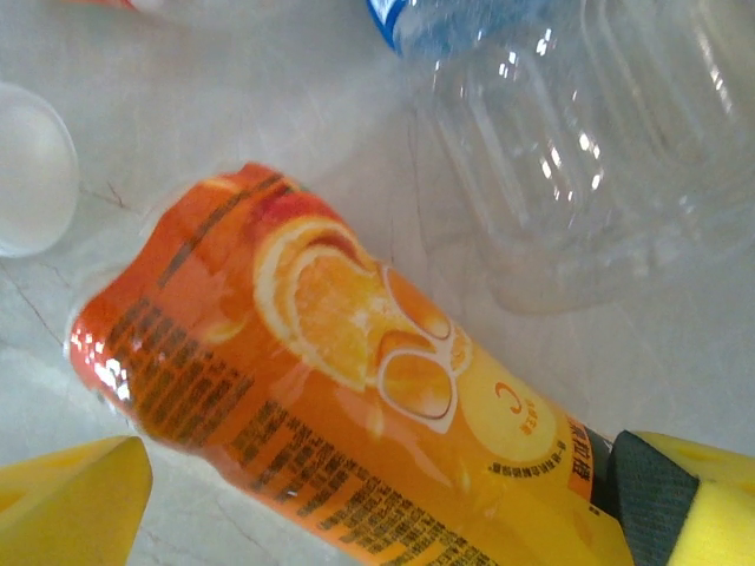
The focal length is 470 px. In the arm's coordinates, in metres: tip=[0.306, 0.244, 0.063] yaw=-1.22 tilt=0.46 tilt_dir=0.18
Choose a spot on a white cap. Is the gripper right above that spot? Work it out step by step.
White cap: pixel (31, 166)
Going straight down, the gripper lands at: (379, 459)
Gap right in the image ~ -0.084 m
Gap up in the image ~ 0.065 m
Image right, in the arm's axes = (cos(yaw), sin(yaw)) = (cos(-1.22), sin(-1.22)) = (0.344, -0.939)
Image up, in the arm's axes = (-sin(yaw), cos(yaw)) = (0.939, 0.344)
Move = gap right * image right + gap up * image up = -0.084 * (0.344, -0.939) + 0.065 * (0.939, 0.344) = (0.032, 0.101) m
New position = tip + move = (0.306, 0.244) + (0.032, 0.101) = (0.338, 0.345) m
Length of the move = sqrt(0.032**2 + 0.101**2) = 0.106 m
Lined up (within 0.02 m)? 0.106 >= 0.02, so no
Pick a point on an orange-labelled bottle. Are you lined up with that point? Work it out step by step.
Orange-labelled bottle: pixel (342, 389)
Going straight down, the gripper lands at: (379, 459)
Gap right in the image ~ -0.007 m
Gap up in the image ~ 0.018 m
Image right, in the arm's axes = (cos(yaw), sin(yaw)) = (cos(-1.22), sin(-1.22)) = (0.344, -0.939)
Image up, in the arm's axes = (-sin(yaw), cos(yaw)) = (0.939, 0.344)
Move = gap right * image right + gap up * image up = -0.007 * (0.344, -0.939) + 0.018 * (0.939, 0.344) = (0.014, 0.013) m
New position = tip + move = (0.306, 0.244) + (0.014, 0.013) = (0.320, 0.257) m
Length of the move = sqrt(0.014**2 + 0.013**2) = 0.019 m
Lined up (within 0.02 m)? 0.019 < 0.02, so yes
